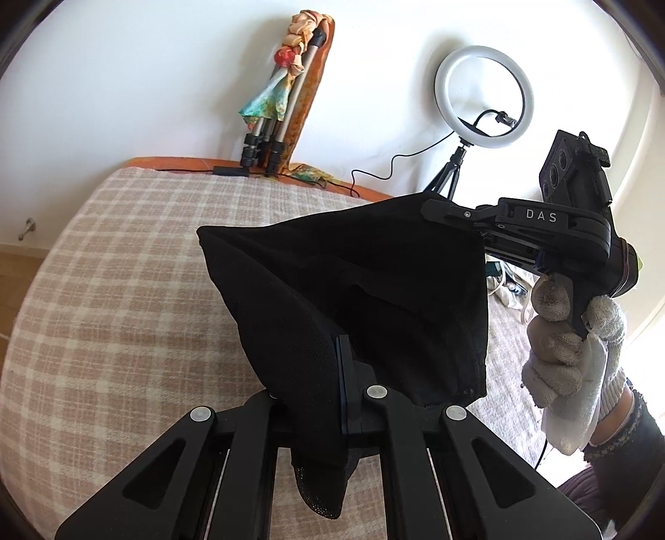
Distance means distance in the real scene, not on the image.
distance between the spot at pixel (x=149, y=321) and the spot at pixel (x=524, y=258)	13.1in.
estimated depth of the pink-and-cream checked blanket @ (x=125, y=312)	7.1in.
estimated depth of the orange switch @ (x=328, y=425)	Orange switch not found.
